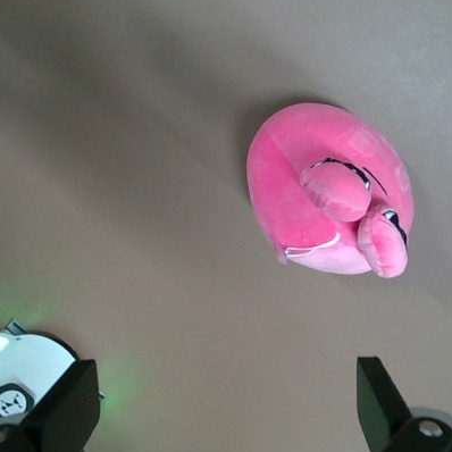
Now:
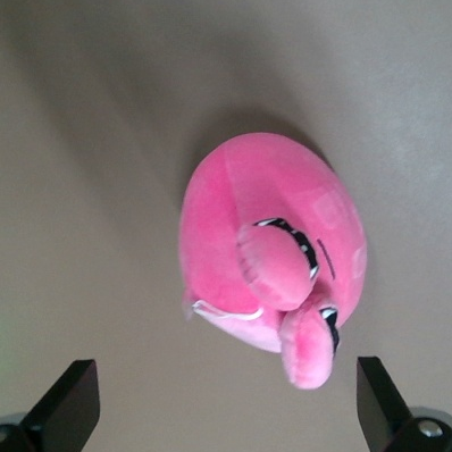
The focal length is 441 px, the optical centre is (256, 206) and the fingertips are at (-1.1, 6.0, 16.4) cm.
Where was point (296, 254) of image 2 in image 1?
[350, 174]
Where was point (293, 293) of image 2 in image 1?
[358, 202]
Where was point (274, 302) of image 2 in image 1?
[346, 214]
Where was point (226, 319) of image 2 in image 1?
[314, 253]
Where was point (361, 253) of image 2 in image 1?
[402, 171]
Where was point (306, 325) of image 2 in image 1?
[375, 227]
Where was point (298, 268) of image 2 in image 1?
[355, 182]
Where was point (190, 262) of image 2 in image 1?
[270, 222]
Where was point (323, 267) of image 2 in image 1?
[374, 185]
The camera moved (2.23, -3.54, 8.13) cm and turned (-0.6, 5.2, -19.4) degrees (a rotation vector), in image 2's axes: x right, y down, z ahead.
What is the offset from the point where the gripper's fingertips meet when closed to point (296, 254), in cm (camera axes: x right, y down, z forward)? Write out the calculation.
Match in image 1: (350, 174)
Lens distortion: small
Without the rotation = (350, 174) rotated by (0.6, -5.2, 19.4) degrees = (316, 196)
Disparity in y = 196 - 254 = -58 px
Pixels from centre = 196 - 206 = -10 px
Depth = (focal length · move down - pixels from centre · move ahead) / disparity = (441 · (-3.54) - (-10) · 8.13) / (-58) = (-1561.14 - (-81.3)) / (-58) = -1479.84 / (-58) = 25.5 cm
Right of the camera = (x - centre x) · depth / focal length = (296 - 256) · 25.5 / 441 = 2.3 cm
Down from the camera = (y - centre y) · depth / focal length = (254 - 206) · 25.5 / 441 = 2.8 cm
From the fingertips = (right, down, depth) - fingertips = (2.3, 2.8, 25.5) - (-1.1, 6.0, 16.4) = (3.4, -3.2, 9.1) cm
Between the fingers? no
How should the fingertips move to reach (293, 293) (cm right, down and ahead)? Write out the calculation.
Match in image 1: (358, 202)
Lens distortion: small
Without the rotation = (358, 202) rotated by (0.6, -5.2, 19.4) degrees = (314, 224)
Disparity in y = 224 - 293 = -69 px
Pixels from centre = 224 - 206 = 18 px
Depth = (focal length · move down - pixels from centre · move ahead) / disparity = (441 · (-3.54) - 18 · 8.13) / (-69) = (-1561.14 - 146.34) / (-69) = -1707.48 / (-69) = 24.7 cm
Right of the camera = (x - centre x) · depth / focal length = (293 - 256) · 24.7 / 441 = 2.1 cm
Down from the camera = (y - centre y) · depth / focal length = (293 - 206) · 24.7 / 441 = 4.9 cm
From the fingertips = (right, down, depth) - fingertips = (2.1, 4.9, 24.7) - (-1.1, 6.0, 16.4) = (3.2, -1.1, 8.3) cm
Between the fingers? no
